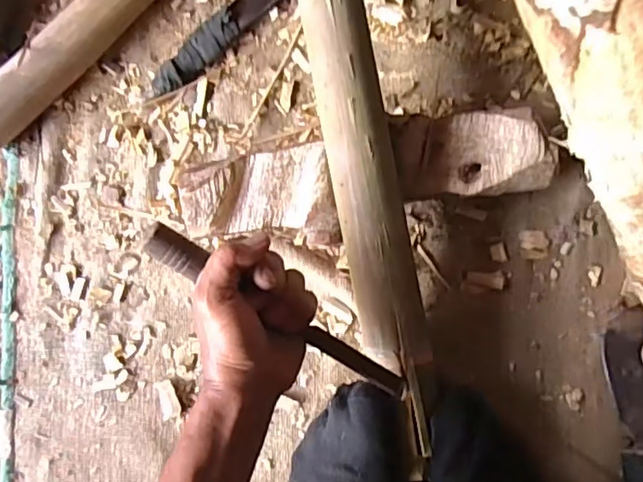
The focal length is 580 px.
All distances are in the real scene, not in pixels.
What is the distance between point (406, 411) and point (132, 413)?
0.267 m

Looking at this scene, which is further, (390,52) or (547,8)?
(390,52)

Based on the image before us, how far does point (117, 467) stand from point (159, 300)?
0.556 ft

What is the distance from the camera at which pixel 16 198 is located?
0.588 meters

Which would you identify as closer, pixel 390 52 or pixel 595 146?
pixel 595 146

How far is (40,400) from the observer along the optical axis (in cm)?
55.5

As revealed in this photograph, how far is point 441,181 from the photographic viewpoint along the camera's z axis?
1.726 ft

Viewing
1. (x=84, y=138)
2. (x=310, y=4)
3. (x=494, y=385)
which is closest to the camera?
(x=310, y=4)

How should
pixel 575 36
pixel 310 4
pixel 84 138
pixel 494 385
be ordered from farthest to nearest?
pixel 84 138 > pixel 494 385 > pixel 310 4 > pixel 575 36

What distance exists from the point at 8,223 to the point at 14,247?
0.026m

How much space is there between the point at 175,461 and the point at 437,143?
34.7 centimetres

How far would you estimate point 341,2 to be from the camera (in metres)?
0.476

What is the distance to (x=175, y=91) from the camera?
0.591 metres

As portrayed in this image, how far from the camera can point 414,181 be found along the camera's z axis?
52.2 centimetres

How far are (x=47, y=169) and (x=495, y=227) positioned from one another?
450 millimetres

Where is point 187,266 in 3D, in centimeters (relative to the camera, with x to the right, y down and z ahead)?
(-9.7, 1.9, 40.7)

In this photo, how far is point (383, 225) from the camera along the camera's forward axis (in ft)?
1.570

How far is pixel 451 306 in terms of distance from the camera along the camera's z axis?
1.802ft

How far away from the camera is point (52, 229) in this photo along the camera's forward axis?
582mm

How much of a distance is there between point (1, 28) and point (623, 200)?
602mm

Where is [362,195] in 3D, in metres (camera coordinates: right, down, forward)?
(0.032, -0.036, 0.481)

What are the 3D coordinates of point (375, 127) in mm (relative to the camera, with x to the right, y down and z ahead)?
(42, -91, 486)

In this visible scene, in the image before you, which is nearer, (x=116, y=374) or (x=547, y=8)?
(x=547, y=8)
